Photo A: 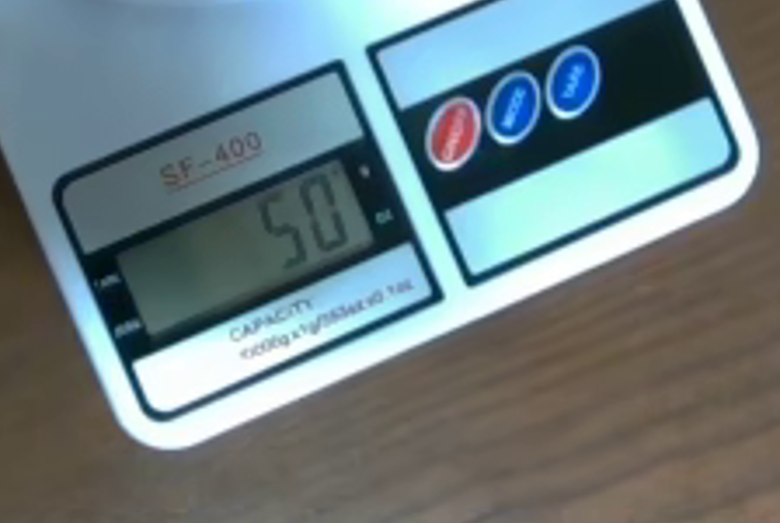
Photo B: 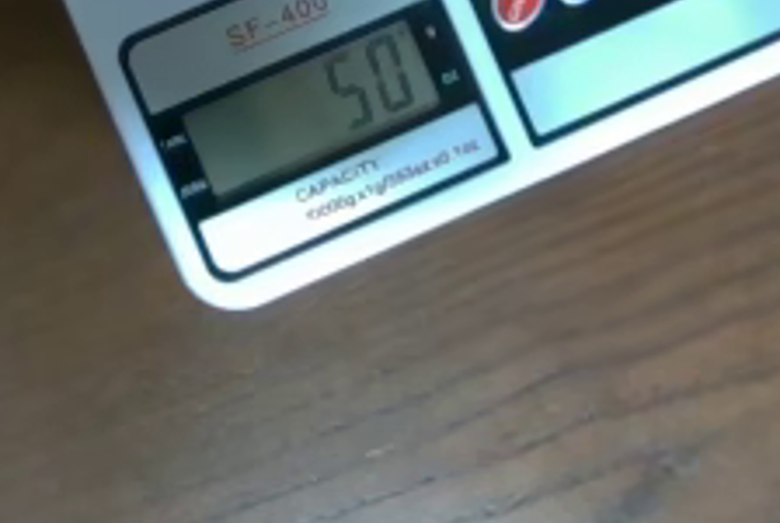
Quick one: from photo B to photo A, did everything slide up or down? down
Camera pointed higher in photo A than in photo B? yes
